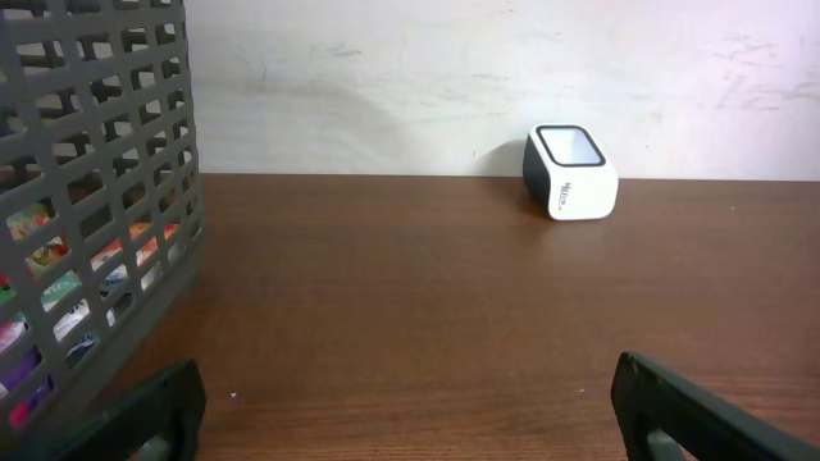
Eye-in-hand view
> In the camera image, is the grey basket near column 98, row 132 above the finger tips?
Yes.
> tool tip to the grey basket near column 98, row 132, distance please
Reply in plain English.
Straight-line range from the fingertips to the grey basket near column 98, row 132: 231 millimetres.
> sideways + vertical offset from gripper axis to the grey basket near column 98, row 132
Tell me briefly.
Go 170 millimetres to the left and 22 millimetres up.
